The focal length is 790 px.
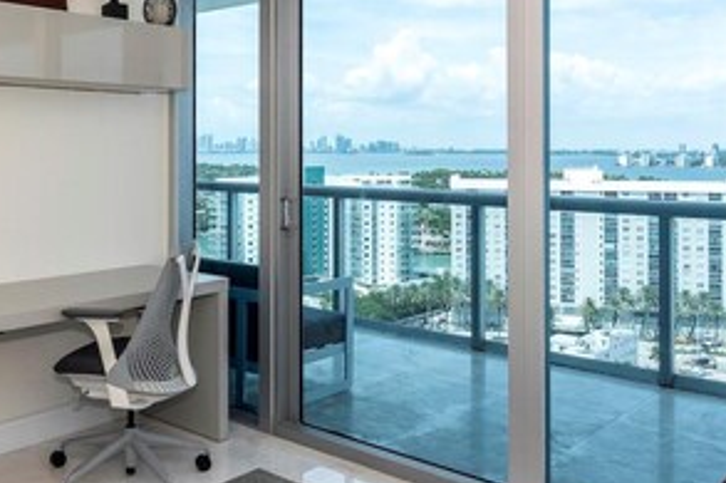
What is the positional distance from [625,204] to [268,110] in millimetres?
1599

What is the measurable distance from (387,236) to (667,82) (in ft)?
4.24

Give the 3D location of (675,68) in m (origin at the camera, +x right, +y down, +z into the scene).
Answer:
(1.00, -0.58, 2.85)

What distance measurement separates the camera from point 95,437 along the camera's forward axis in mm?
3488

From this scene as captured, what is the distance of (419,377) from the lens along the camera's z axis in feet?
12.1

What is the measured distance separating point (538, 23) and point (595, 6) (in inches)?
7.5

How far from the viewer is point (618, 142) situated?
118 inches

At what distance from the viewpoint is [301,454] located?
12.2 ft

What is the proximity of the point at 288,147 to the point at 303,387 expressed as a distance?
45.7 inches

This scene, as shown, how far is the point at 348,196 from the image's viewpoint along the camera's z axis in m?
3.72

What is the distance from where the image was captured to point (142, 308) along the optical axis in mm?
3285

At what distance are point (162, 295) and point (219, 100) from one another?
142 centimetres

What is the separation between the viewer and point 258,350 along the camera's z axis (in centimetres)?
396

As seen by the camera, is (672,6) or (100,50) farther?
(100,50)

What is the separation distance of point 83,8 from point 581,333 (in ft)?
8.53

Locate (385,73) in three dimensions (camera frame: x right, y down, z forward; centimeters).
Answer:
(8, -74, 349)

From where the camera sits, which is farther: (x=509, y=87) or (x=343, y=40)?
(x=343, y=40)

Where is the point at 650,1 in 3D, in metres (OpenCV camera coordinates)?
(0.94, -0.82, 2.87)

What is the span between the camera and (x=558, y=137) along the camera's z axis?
3.07m

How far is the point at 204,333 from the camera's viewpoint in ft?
12.4

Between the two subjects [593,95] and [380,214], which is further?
[380,214]
